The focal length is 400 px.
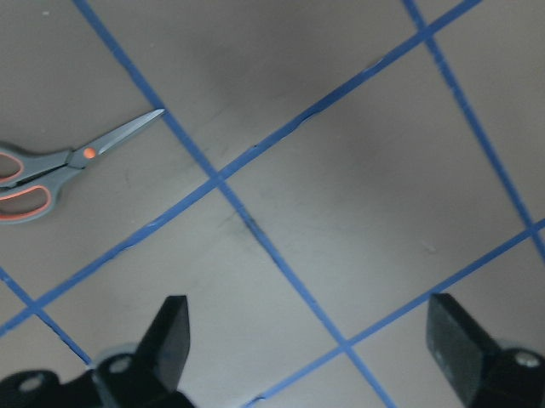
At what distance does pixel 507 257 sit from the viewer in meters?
0.430

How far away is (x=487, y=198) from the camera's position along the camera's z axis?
0.410 m

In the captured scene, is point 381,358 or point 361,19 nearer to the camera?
point 361,19

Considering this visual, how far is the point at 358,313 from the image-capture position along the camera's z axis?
43.8 cm

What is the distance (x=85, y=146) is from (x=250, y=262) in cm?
19.5

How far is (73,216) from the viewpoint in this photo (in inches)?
15.40

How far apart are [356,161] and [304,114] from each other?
0.228 ft

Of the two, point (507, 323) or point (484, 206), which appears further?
point (507, 323)

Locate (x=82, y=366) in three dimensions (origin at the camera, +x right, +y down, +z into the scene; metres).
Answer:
(-0.218, 0.181, 0.438)

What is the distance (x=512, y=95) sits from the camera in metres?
0.383

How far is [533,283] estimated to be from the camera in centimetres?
44.1

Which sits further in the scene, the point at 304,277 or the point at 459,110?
the point at 304,277

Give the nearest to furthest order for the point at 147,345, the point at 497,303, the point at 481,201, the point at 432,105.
1. the point at 147,345
2. the point at 432,105
3. the point at 481,201
4. the point at 497,303

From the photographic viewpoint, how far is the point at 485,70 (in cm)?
37.5

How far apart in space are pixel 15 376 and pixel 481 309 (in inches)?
18.16

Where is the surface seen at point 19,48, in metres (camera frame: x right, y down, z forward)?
(-0.229, -0.136, 0.348)

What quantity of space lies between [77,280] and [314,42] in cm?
33.2

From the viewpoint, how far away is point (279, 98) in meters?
0.372

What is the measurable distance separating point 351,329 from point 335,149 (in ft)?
0.665

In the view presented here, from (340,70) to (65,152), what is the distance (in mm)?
268

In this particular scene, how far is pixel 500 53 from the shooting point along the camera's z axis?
372mm

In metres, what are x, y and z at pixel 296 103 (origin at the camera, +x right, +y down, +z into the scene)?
(0.016, -0.094, 0.374)

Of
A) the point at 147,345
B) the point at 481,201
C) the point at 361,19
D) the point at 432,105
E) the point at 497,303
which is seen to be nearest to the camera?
the point at 147,345
